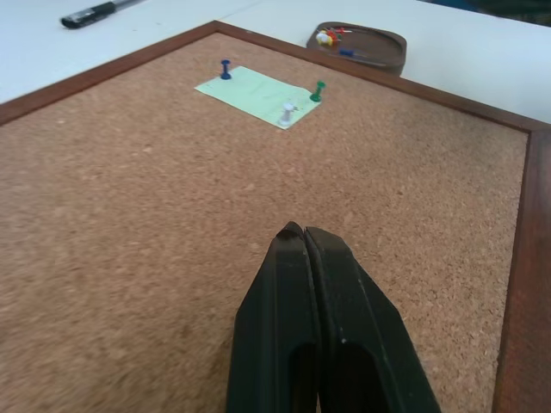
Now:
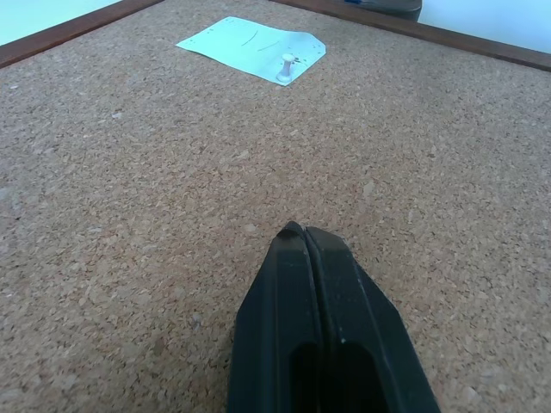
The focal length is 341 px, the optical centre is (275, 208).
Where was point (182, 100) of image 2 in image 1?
[200, 138]
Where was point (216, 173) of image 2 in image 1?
[228, 201]
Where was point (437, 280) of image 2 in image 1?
[396, 291]
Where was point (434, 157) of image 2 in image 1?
[402, 194]
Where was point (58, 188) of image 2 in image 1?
[103, 209]
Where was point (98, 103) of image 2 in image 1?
[131, 138]
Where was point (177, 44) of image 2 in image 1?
[195, 87]
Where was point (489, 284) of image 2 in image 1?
[435, 295]
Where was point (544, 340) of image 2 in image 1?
[471, 337]
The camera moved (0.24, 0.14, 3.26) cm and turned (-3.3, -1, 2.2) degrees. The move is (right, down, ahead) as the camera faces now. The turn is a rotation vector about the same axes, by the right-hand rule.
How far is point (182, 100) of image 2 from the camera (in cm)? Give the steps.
Match in image 1: (200, 138)
Lens distortion: small
Without the rotation = (200, 138) rotated by (3.3, 1, -2.2) degrees = (202, 120)
Shift in x = 202 - 182 = 20 px
Pixels from centre = 202 - 275 = -73 px
Depth = (focal length * move right - pixels from centre * move ahead) / shift = (341 * 0.24 - (-73) * 3.26) / 20 = (81.84 - (-237.98)) / 20 = 319.82 / 20 = 16.0 cm
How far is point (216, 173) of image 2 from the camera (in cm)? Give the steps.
Match in image 1: (228, 201)
Lens distortion: small
Without the rotation = (228, 201) rotated by (3.3, 1, -2.2) degrees = (233, 183)
Shift in x = 233 - 216 = 17 px
Pixels from centre = 233 - 275 = -42 px
Depth = (focal length * move right - pixels from centre * move ahead) / shift = (341 * 0.24 - (-42) * 3.26) / 17 = (81.84 - (-136.92)) / 17 = 218.76 / 17 = 12.9 cm
